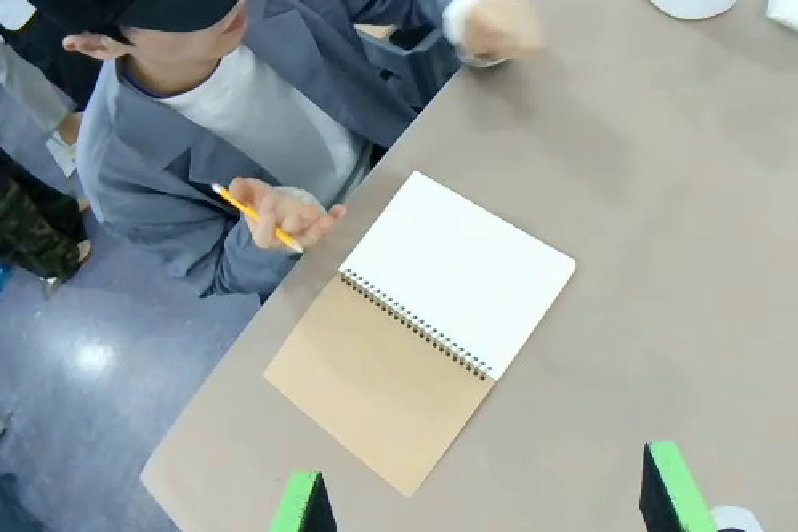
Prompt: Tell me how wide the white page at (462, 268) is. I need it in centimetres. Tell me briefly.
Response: The white page at (462, 268) is approximately 13.0 cm in width.

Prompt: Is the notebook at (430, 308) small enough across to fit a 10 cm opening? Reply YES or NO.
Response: NO

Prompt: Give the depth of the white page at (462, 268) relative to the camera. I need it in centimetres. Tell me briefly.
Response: The camera sees the white page at (462, 268) at a depth of 59.0 cm.

